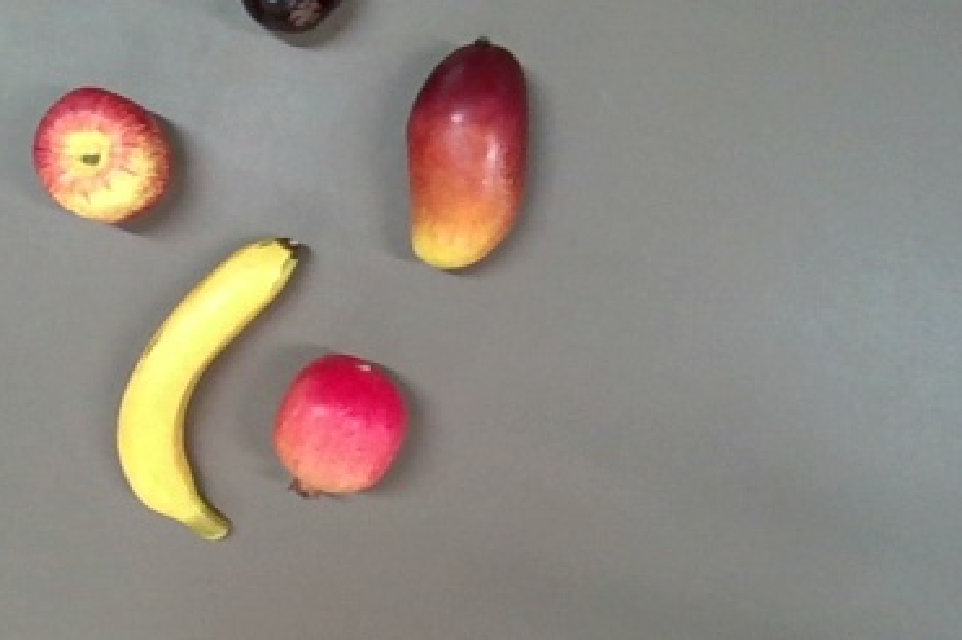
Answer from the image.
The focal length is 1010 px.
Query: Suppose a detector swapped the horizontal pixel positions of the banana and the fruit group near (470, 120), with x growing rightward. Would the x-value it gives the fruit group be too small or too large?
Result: Too small
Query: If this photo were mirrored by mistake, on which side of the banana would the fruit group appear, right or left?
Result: Left
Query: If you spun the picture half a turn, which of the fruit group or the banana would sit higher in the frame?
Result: The banana
